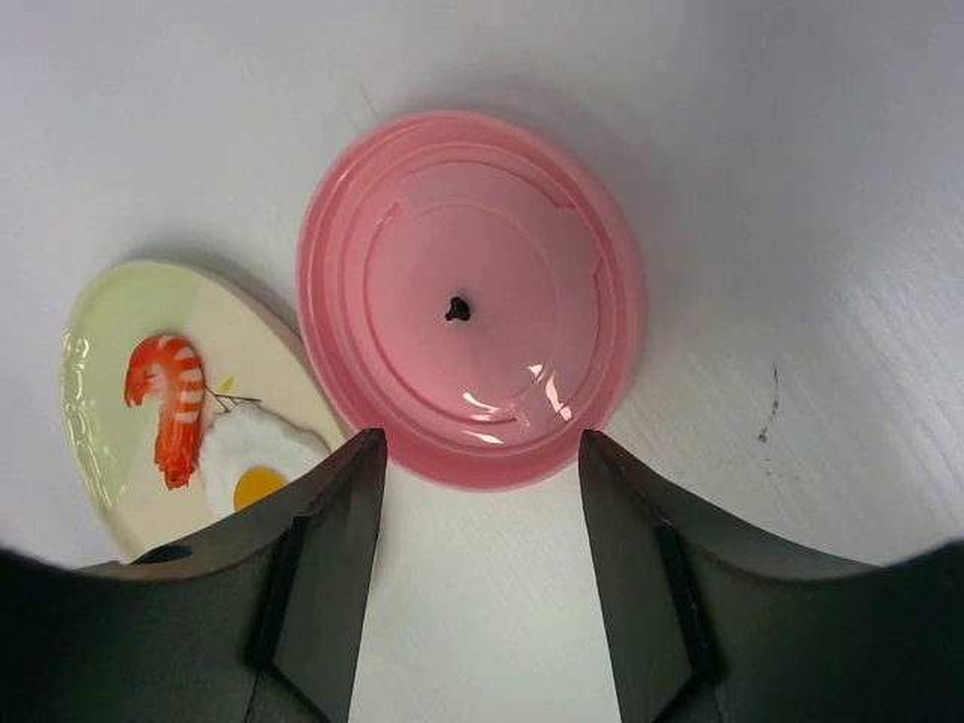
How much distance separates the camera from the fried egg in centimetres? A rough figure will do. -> 26 centimeters
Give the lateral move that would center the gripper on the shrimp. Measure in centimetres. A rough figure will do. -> left by 14 centimeters
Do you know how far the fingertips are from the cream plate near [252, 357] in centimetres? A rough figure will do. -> 14 centimeters
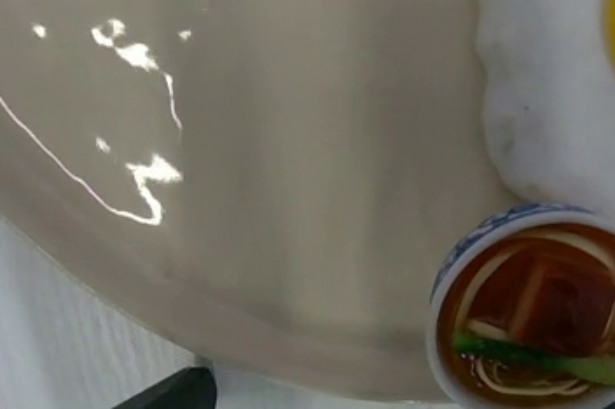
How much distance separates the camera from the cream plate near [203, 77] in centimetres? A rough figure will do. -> 12 centimeters
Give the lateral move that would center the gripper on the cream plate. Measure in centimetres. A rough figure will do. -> left by 3 centimeters
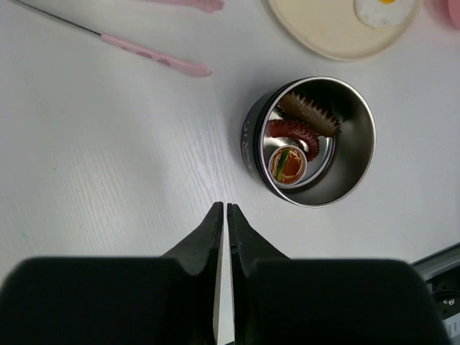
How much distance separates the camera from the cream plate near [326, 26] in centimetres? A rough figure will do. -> 29 centimeters
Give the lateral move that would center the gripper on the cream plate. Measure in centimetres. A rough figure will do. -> right by 10 centimeters
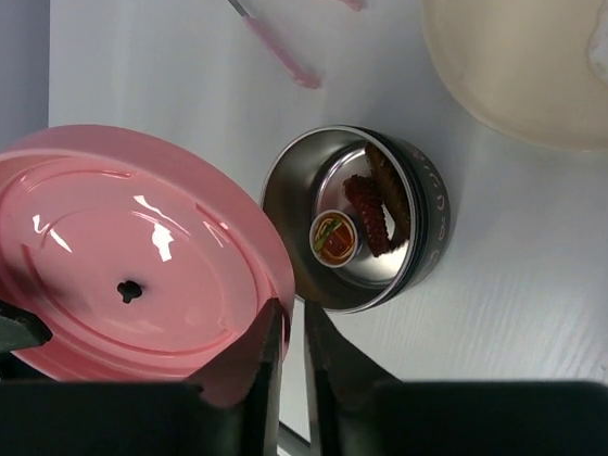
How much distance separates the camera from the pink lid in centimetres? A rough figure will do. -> 15 centimeters
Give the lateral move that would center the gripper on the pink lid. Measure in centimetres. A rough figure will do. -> left by 7 centimeters
